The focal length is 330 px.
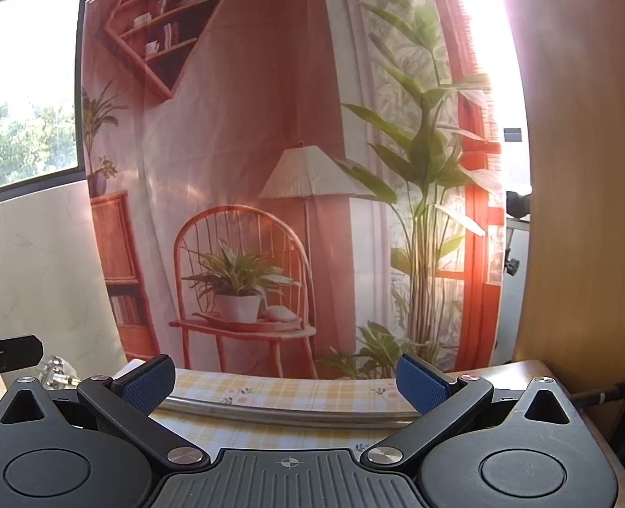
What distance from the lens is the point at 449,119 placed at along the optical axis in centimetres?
70.9

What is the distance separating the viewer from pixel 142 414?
0.07 m

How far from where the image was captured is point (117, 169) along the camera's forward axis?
913mm

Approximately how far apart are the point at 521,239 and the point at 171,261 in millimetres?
1075

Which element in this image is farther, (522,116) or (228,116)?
(228,116)

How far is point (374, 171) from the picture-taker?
0.78 m

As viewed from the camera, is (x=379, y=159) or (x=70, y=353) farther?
(x=70, y=353)

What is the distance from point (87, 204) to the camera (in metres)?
1.14

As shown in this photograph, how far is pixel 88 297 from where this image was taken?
119.5cm

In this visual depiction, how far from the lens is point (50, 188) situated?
3.425 ft

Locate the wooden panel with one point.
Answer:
(583, 186)

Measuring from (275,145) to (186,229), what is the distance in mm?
349

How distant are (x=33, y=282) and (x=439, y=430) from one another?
5.018 feet

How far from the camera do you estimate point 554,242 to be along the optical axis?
21.34 inches

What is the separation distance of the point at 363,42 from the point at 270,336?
2.699ft

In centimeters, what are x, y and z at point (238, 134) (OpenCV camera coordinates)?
(-18.3, -30.6, 81.8)

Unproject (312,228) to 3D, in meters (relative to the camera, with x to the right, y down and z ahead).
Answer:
(-0.001, -0.062, 0.845)

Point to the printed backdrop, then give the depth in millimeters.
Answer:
(283, 140), 800 millimeters

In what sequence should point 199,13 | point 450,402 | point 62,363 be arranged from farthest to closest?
point 199,13 → point 62,363 → point 450,402

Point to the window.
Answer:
(15, 113)
